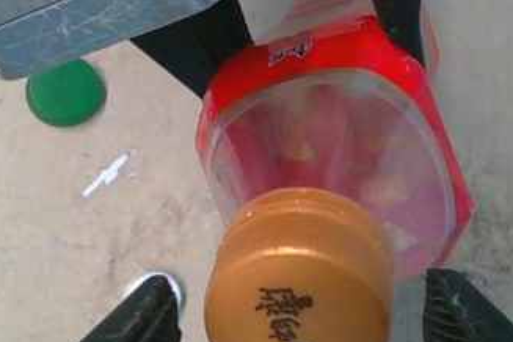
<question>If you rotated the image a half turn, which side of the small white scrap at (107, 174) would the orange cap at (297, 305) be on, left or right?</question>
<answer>left</answer>
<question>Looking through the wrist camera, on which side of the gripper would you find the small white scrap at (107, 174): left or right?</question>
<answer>left</answer>
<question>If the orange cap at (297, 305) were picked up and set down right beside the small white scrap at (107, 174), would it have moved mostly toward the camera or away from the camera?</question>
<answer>away from the camera</answer>
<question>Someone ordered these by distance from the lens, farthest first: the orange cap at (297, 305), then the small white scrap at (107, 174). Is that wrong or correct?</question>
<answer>wrong</answer>
